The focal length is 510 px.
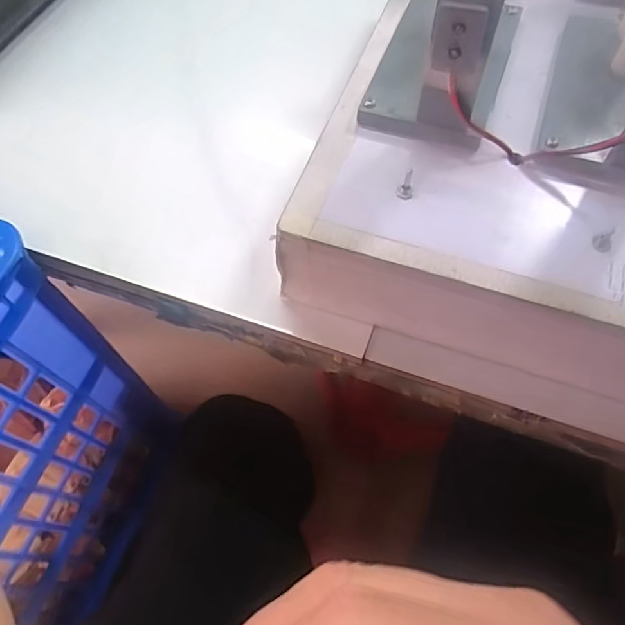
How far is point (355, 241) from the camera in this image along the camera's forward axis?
0.827 ft

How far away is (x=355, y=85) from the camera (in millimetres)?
305

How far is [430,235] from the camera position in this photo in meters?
0.254

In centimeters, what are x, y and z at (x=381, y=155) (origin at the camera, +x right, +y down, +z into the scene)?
(3.8, -8.6, 27.7)

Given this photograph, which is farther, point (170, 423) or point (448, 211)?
point (170, 423)

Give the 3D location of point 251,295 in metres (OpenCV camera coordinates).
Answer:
(-0.039, -0.011, 0.325)

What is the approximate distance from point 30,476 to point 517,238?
0.406m

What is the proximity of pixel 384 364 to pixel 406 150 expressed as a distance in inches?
4.83

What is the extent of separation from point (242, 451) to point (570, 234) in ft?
1.575

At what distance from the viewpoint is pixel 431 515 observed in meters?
0.567

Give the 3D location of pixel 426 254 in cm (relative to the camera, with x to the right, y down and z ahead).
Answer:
(5.6, -2.8, 24.8)

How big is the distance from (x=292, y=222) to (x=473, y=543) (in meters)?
0.420

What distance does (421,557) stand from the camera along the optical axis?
558 millimetres

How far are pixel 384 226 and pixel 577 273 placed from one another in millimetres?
94

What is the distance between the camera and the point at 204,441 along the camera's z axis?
0.615 metres

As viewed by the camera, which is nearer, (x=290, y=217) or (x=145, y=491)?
(x=290, y=217)

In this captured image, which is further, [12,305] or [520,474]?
[520,474]

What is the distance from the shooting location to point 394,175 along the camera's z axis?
270 mm

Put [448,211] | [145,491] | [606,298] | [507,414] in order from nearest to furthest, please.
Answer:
[606,298], [448,211], [507,414], [145,491]

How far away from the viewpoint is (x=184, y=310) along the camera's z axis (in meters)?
0.330

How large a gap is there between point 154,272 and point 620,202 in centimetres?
27.5

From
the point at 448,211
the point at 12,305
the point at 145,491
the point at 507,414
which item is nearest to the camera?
the point at 448,211

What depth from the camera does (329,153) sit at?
27.9 cm
